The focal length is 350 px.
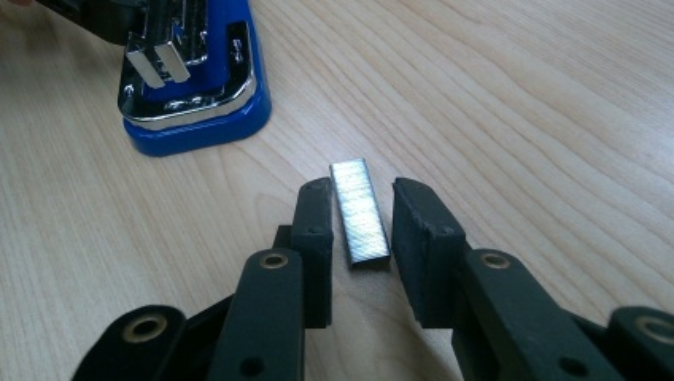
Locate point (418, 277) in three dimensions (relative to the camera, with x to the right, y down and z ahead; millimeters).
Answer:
(19, 19, 77)

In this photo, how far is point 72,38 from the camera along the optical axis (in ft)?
0.58

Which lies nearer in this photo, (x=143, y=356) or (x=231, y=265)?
(x=143, y=356)

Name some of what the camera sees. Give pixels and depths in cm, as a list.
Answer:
- short silver staple strip (361, 227): 10.1 cm

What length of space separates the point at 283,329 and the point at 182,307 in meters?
0.07

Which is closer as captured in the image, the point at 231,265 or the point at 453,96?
the point at 231,265

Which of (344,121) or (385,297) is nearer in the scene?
(385,297)

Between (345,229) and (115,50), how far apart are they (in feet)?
0.51

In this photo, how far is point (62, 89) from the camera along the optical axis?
160 millimetres

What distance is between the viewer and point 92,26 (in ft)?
0.46

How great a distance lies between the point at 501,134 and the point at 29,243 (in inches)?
6.99

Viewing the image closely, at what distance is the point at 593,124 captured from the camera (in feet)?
0.42

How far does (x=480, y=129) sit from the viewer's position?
131 millimetres

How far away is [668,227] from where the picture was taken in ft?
0.35

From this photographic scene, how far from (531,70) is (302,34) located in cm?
10.3

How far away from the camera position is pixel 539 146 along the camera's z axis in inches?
4.94

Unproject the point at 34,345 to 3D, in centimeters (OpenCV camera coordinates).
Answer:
(-9.3, 4.8, 10.6)

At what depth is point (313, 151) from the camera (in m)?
0.13
